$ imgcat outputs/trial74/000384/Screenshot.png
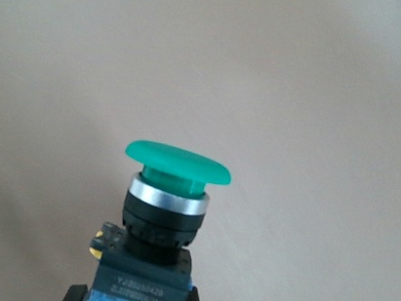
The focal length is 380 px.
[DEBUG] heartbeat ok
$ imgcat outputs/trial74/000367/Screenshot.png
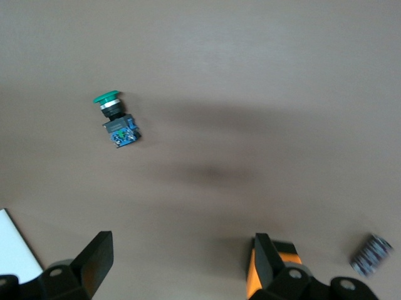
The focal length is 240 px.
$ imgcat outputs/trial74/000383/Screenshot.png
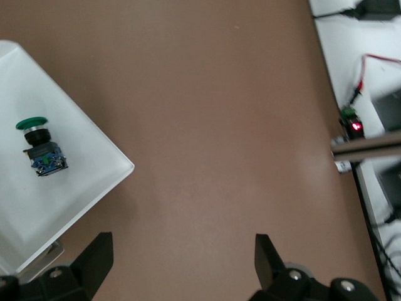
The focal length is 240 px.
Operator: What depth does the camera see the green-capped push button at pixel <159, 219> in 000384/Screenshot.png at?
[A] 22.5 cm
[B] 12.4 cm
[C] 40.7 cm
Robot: B
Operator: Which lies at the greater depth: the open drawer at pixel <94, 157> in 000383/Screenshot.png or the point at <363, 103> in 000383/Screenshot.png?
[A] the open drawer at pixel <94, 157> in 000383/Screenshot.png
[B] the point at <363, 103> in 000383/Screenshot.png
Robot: B
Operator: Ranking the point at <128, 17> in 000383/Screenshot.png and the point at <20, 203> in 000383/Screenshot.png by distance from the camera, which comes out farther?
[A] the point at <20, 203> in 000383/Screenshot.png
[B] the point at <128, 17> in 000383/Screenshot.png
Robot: B
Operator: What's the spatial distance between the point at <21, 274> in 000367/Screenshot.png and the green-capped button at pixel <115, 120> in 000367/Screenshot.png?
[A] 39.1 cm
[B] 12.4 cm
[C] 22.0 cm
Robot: A
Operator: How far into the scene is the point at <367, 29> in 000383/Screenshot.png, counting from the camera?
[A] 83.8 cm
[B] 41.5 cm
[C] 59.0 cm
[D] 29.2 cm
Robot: C
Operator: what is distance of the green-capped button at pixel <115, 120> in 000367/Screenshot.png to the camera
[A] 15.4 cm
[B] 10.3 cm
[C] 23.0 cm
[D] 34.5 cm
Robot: D
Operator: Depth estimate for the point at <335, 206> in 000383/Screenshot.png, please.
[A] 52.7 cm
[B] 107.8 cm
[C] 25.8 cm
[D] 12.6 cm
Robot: A
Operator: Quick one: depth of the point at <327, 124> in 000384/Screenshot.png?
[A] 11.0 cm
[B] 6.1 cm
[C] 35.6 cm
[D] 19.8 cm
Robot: C
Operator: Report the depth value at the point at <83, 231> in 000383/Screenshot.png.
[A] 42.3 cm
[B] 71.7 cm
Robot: A
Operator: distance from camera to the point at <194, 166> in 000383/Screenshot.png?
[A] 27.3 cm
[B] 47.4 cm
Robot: B
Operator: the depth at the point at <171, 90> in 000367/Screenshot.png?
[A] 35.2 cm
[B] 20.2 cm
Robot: A
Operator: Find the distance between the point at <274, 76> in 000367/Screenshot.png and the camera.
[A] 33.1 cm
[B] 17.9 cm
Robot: A
